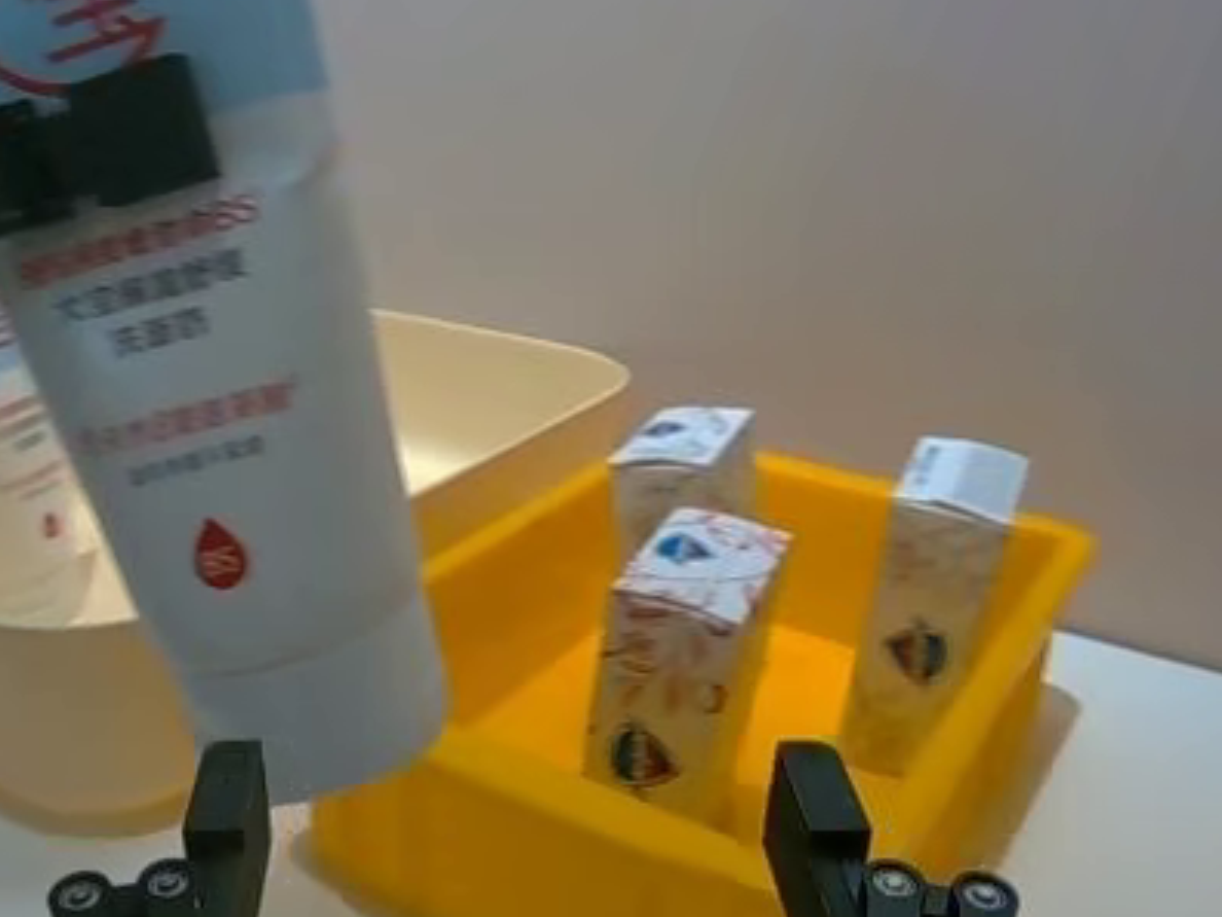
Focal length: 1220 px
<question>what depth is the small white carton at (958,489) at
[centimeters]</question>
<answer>37.0 cm</answer>
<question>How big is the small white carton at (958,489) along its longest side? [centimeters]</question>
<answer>11.2 cm</answer>
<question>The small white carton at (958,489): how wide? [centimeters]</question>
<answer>3.1 cm</answer>
